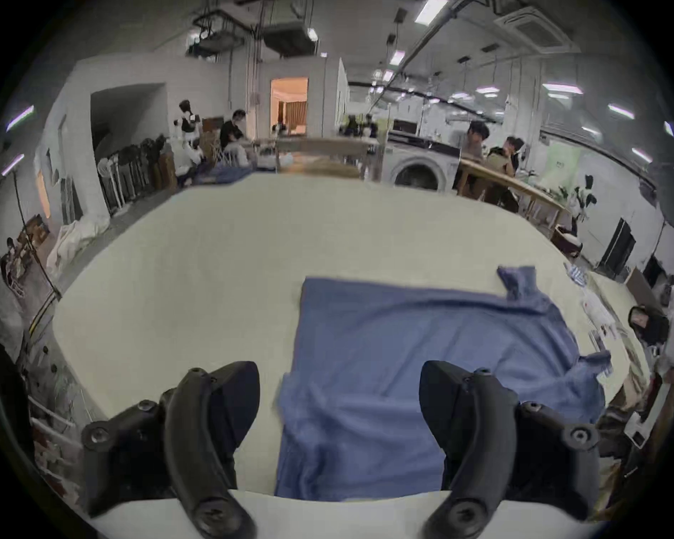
In camera coordinates, point <266, 242> has a depth of 45.5 centimetres.
The range from the camera to point <433, 250> is 48.9 centimetres.
Between point <490, 169> and point <437, 302>, the more distant from the lens is point <490, 169>.
The real-world distance between point <490, 169> and point <437, 302> is approximately 209.9 centimetres.
The depth of point <282, 131> is 292.0 centimetres.
The photo places point <475, 207> at a depth of 87.2 centimetres.
Point <406, 118> is at a depth of 637.2 centimetres.
From point <433, 250> to point <406, 118> it is 879.5 centimetres.
